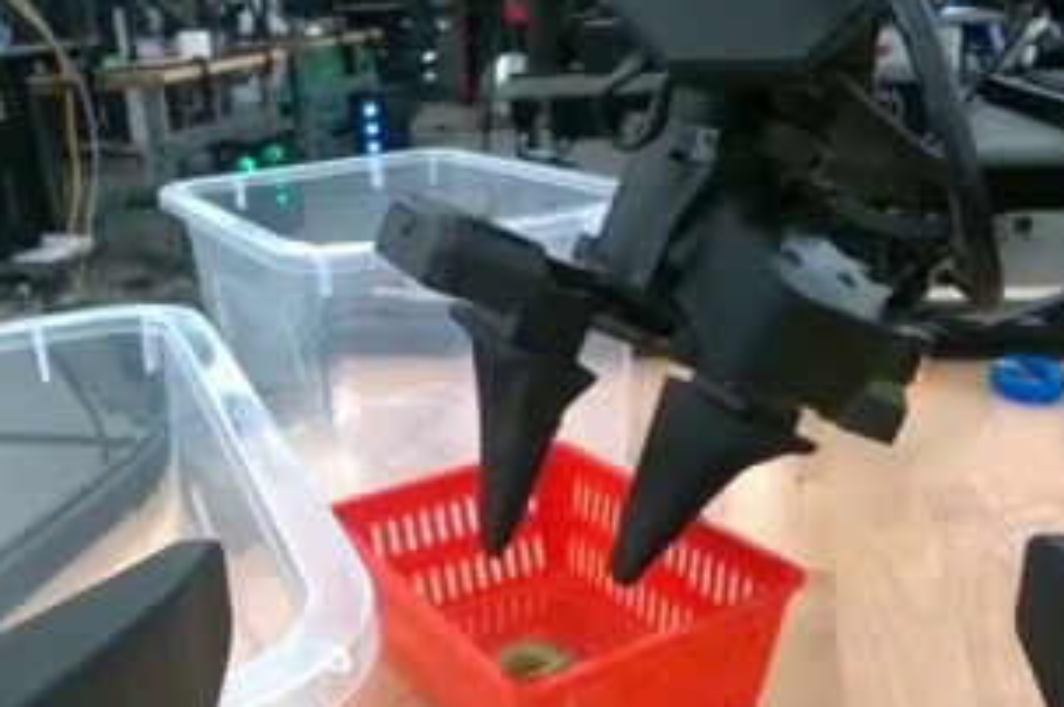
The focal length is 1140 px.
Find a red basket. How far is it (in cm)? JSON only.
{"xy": [666, 642], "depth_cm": 33.1}
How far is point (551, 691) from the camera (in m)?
0.317
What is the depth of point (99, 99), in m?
3.512
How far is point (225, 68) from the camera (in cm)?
370.5
